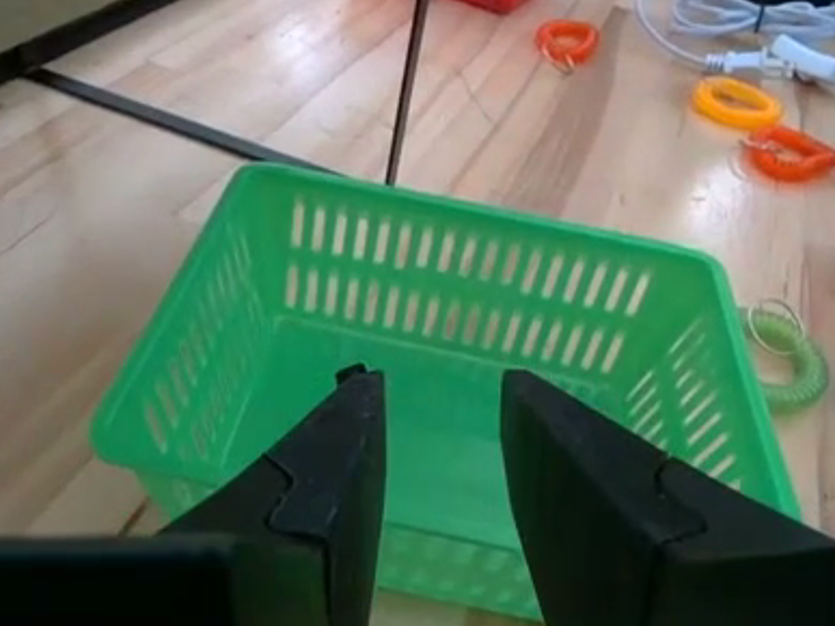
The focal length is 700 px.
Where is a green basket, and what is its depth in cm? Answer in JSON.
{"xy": [421, 322], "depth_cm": 24.7}
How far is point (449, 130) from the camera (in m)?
0.374
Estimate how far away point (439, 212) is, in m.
0.221
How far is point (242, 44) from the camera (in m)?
0.424
